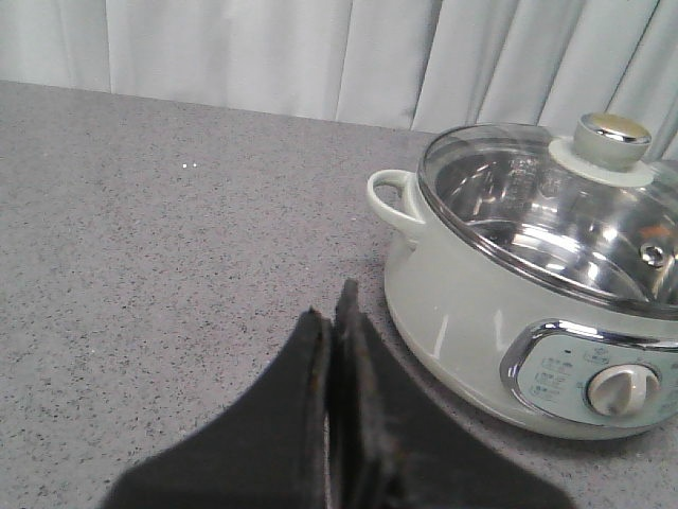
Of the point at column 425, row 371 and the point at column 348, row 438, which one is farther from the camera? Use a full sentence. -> Looking at the point at column 348, row 438 and the point at column 425, row 371, the one further back is the point at column 425, row 371.
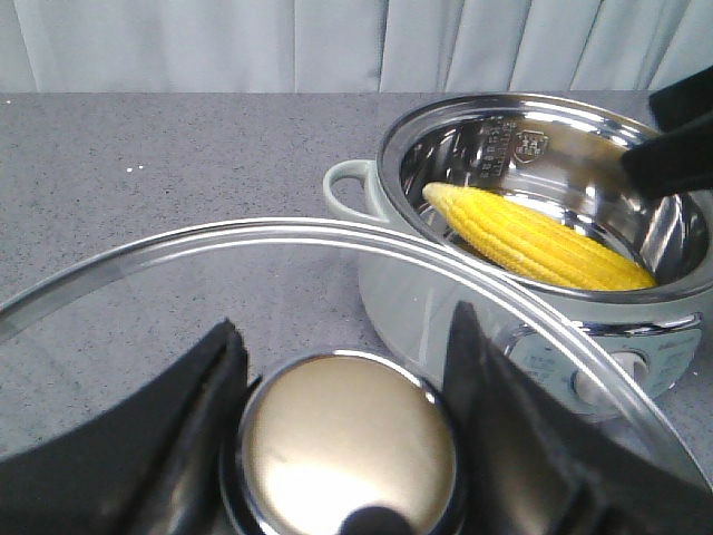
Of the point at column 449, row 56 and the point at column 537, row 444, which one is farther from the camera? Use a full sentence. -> Looking at the point at column 537, row 444 and the point at column 449, row 56, the one further back is the point at column 449, row 56.
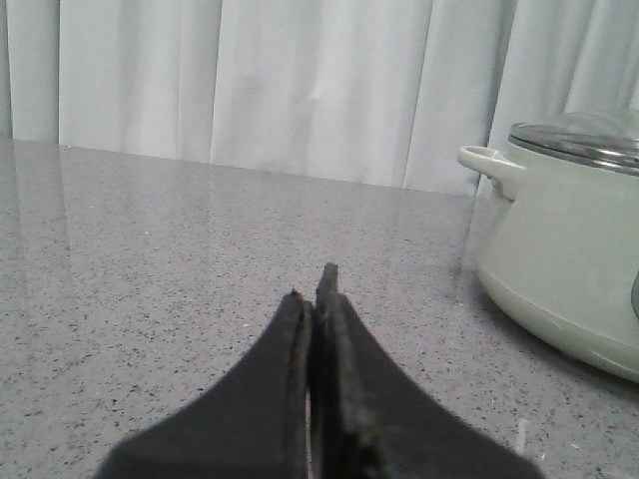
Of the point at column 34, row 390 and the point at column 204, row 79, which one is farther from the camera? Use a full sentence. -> Looking at the point at column 204, row 79 and the point at column 34, row 390, the one further back is the point at column 204, row 79.
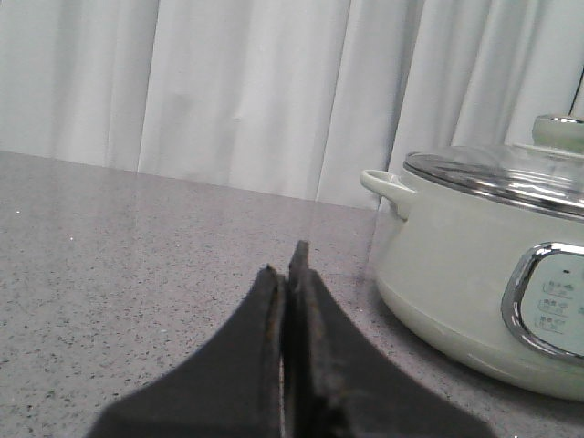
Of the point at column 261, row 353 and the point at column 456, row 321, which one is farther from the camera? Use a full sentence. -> Looking at the point at column 456, row 321 and the point at column 261, row 353, the one further back is the point at column 456, row 321.
